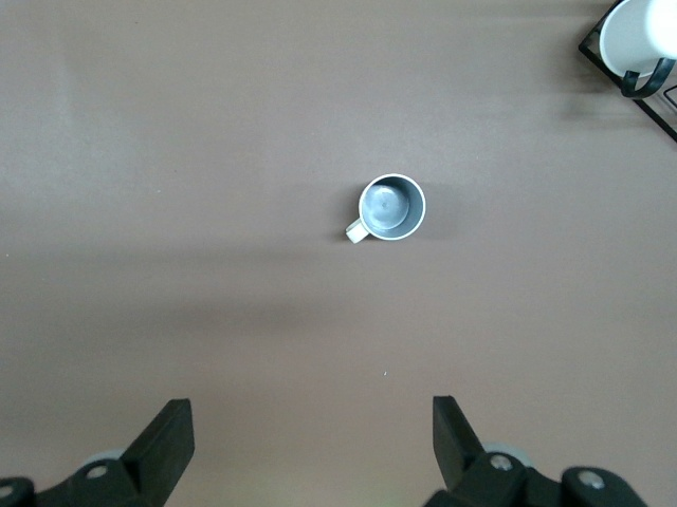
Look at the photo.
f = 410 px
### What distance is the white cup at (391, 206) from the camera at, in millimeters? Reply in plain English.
From where the picture was taken, the white cup at (391, 206) is about 595 mm away.

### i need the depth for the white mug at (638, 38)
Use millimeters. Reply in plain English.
From the look of it, the white mug at (638, 38) is 457 mm from the camera.

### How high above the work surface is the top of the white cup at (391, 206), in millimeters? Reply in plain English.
Measured up from the work surface, the highest point of the white cup at (391, 206) is at 39 mm.

